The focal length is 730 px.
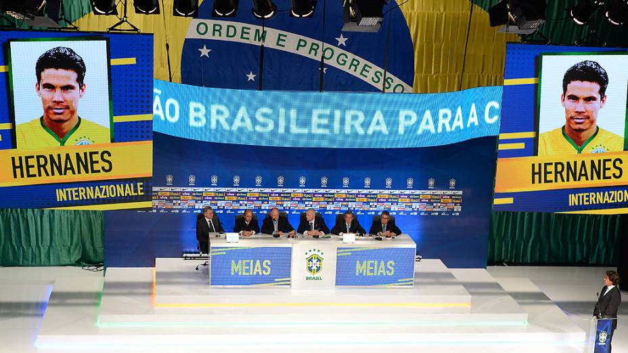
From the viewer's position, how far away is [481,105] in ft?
31.4

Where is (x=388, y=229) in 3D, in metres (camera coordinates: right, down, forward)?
(0.93, 0.66, 9.10)

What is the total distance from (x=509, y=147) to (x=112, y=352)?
4974 millimetres

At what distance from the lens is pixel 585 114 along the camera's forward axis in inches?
340

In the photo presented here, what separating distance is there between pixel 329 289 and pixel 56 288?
11.3ft

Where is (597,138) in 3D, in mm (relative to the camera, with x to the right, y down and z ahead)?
(3380, -447, 8711)

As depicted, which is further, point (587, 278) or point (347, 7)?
point (587, 278)

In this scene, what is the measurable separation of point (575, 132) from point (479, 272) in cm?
257

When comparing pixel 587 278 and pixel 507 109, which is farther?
pixel 587 278

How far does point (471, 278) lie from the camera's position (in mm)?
9922

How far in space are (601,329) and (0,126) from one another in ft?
22.2

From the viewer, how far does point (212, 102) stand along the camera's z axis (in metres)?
9.20

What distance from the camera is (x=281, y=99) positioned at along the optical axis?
9.31 m

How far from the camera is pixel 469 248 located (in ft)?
34.1

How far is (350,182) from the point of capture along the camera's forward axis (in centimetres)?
1001

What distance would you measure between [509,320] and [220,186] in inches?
160

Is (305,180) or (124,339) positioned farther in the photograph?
(305,180)

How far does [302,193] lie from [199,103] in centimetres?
188

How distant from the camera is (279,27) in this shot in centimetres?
961

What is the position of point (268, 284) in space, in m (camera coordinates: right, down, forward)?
(-0.52, 1.26, 8.51)

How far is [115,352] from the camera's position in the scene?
7445 millimetres
